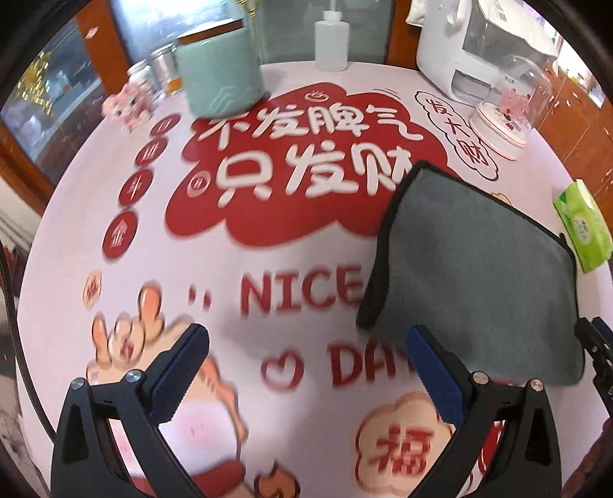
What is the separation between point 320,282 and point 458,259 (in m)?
0.12

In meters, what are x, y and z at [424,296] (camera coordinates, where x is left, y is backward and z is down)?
(-0.079, -0.142, 0.024)

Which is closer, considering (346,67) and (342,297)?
(342,297)

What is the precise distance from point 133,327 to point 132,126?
36.3 centimetres

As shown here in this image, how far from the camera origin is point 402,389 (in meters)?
0.14

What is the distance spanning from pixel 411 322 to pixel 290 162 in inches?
7.28

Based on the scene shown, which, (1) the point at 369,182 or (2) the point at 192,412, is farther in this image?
(1) the point at 369,182

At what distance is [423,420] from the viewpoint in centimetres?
12.7

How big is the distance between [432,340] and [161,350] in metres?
0.18

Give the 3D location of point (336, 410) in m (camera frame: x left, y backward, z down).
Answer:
(-0.022, -0.136, 0.103)

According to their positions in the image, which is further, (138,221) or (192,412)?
(138,221)

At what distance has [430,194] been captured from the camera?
191mm

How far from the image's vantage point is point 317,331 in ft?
0.52

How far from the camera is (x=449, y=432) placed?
119 millimetres

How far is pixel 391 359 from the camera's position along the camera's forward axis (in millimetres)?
149

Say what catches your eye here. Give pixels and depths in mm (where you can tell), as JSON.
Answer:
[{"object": "mint-green canister", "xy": [218, 73], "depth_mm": 202}, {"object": "printed tablecloth", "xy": [115, 238], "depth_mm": 198}, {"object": "glass-domed ornament", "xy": [510, 107]}, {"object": "grey towel", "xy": [479, 276], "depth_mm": 159}, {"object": "white squeeze bottle", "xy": [331, 40]}, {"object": "green tissue pack", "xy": [584, 226]}]

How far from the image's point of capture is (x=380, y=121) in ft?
0.85

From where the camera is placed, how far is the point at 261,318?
0.538 feet
